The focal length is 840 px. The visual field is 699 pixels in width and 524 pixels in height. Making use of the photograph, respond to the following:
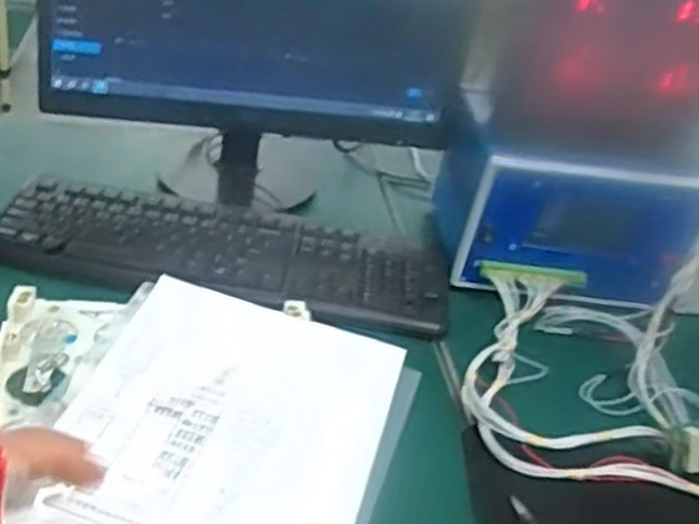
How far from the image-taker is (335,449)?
0.400m

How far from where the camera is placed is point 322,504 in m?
0.368

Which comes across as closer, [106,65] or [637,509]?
[637,509]

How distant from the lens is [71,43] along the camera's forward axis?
819 millimetres

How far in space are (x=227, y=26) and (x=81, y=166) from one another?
26.7cm

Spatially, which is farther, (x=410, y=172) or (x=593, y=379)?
(x=410, y=172)

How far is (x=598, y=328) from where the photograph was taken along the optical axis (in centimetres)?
81.3

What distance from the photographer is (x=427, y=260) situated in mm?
838

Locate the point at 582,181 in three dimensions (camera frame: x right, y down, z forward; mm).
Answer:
(200, -69, 788)

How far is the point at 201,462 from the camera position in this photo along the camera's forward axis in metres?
0.378

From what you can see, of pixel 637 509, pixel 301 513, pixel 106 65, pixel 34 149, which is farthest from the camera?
pixel 34 149

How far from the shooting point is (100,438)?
0.382m

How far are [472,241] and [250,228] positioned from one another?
211mm

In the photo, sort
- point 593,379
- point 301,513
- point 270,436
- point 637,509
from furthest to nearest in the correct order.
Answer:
1. point 593,379
2. point 637,509
3. point 270,436
4. point 301,513

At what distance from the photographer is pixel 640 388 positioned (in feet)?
2.425

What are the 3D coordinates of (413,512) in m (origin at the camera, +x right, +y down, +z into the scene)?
(0.044, 0.176, 0.593)

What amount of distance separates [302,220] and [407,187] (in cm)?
18.9

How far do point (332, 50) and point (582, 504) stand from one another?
49.5cm

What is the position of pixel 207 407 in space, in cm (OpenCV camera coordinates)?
(-7.0, 7.2, 40.9)

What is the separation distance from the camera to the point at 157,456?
378mm

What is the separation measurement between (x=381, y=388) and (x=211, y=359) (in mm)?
91

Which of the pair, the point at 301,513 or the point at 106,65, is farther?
the point at 106,65

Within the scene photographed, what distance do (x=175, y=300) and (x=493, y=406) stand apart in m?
0.318
